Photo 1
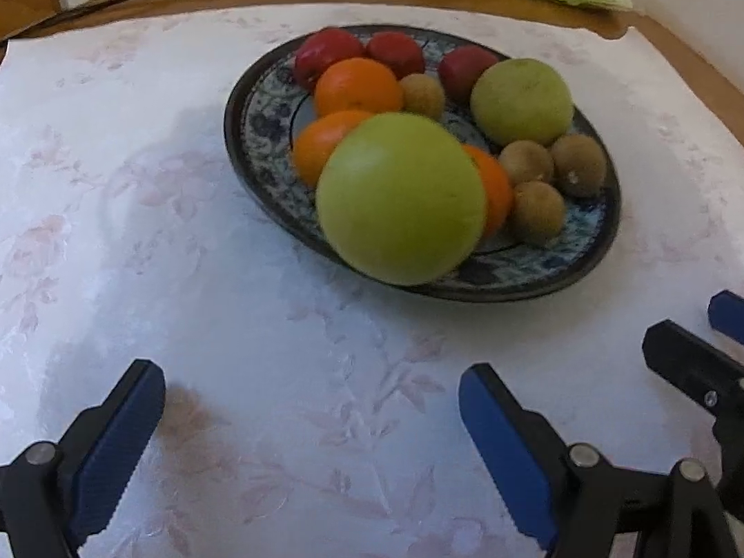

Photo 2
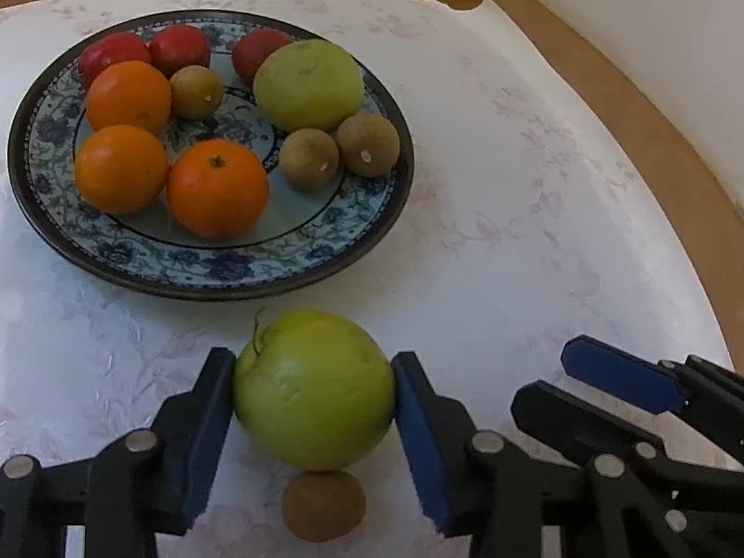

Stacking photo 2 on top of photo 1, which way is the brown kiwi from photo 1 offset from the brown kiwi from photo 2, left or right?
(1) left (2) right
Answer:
(2)
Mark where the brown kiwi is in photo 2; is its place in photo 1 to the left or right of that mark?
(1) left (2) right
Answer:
(2)
